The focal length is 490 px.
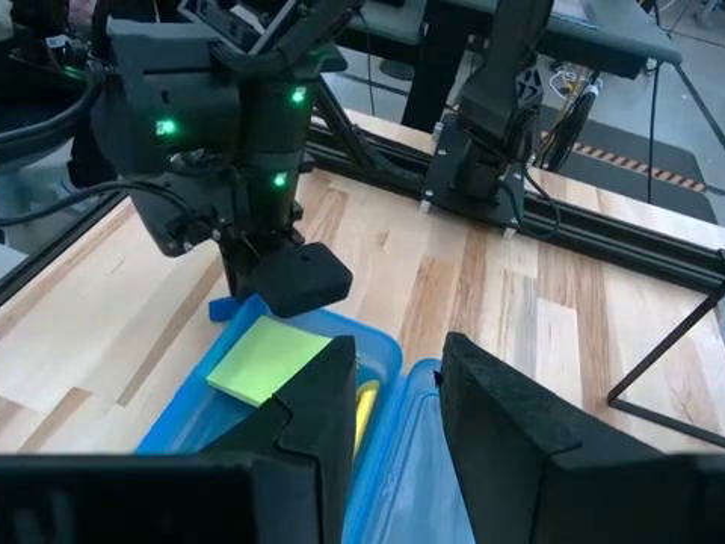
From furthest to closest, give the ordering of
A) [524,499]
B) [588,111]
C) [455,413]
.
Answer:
[588,111]
[455,413]
[524,499]

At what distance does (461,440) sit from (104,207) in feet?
1.700

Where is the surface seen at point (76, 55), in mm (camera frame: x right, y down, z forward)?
(-395, -299, 656)

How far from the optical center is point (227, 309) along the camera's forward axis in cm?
43.3

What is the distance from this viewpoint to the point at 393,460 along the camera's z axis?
37.0cm

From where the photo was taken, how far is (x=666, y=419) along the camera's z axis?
0.462 m

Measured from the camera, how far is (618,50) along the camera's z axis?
0.890m

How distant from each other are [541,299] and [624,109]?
3349 mm

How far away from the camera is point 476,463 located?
80 mm

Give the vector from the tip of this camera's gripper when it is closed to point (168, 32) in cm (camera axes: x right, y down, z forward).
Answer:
(-10.9, -14.5, 14.2)

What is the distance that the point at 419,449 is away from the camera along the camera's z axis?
0.381 metres

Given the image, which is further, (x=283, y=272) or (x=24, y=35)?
(x=24, y=35)

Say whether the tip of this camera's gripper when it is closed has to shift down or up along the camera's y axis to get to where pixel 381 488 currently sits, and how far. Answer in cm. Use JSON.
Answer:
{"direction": "down", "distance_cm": 13.8}

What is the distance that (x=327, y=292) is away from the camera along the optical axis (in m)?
0.333

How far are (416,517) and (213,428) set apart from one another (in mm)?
159

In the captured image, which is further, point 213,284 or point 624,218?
point 624,218

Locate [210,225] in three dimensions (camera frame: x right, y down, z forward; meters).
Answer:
(-0.100, -0.030, 0.317)

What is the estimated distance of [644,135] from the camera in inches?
119.21

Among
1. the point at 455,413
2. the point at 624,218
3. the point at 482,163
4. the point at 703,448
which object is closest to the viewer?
the point at 455,413

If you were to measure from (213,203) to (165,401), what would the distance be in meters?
0.162

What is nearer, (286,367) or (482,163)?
(286,367)

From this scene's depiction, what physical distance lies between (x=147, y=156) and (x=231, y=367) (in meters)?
0.178

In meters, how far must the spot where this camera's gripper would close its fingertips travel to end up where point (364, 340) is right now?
0.323

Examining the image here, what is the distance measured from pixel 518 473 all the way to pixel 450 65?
97.1 centimetres

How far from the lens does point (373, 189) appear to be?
649 mm

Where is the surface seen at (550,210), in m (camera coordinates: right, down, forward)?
(0.253, -0.082, 0.663)

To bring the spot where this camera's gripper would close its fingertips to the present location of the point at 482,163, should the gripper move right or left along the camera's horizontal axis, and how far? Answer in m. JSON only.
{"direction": "right", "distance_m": 0.136}
